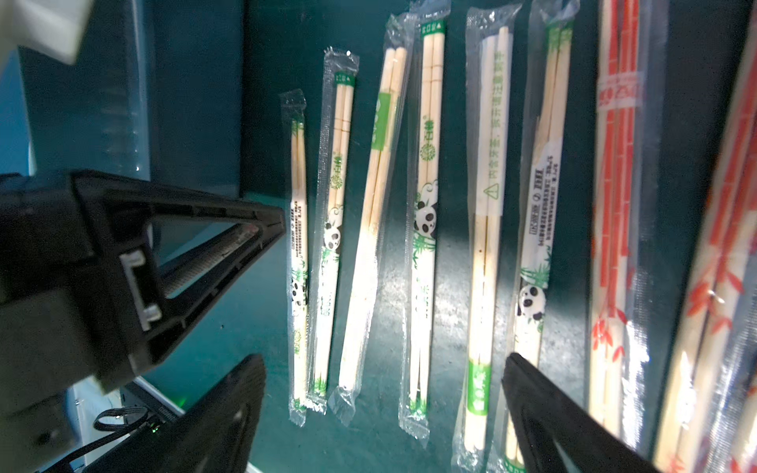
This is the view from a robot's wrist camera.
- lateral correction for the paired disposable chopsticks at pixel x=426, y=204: right
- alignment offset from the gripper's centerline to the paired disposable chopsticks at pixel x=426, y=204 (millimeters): right: 25 and up: 35
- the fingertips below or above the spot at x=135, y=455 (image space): above
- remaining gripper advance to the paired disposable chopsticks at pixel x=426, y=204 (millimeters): 70
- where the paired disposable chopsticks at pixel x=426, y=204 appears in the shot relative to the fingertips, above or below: above
